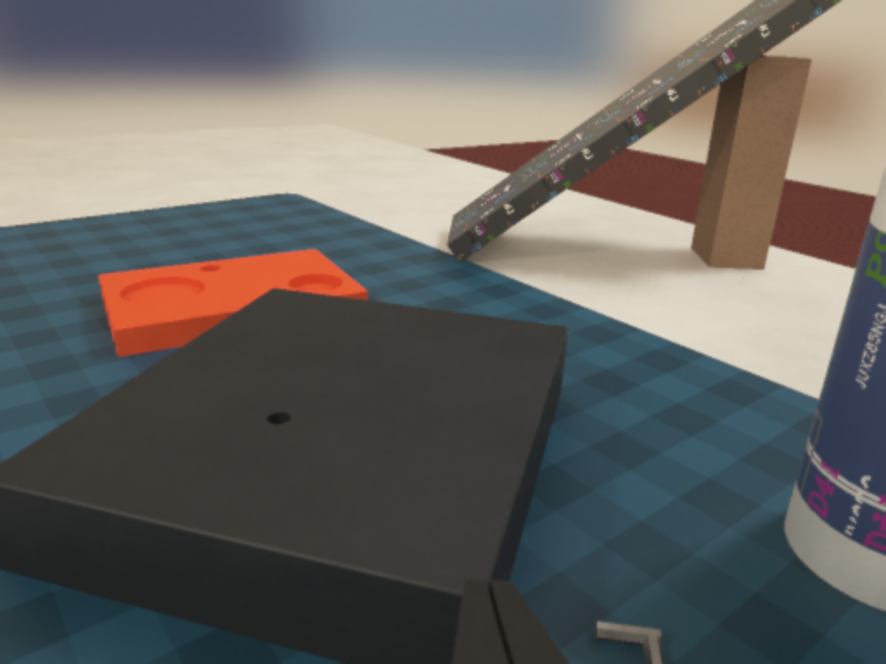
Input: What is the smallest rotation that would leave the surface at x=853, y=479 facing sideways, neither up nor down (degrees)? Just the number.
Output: 0
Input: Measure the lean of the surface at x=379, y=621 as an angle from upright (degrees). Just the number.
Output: 0
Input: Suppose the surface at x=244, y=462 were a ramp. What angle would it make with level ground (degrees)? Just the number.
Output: 0
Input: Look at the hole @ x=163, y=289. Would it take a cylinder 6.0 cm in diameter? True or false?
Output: False.
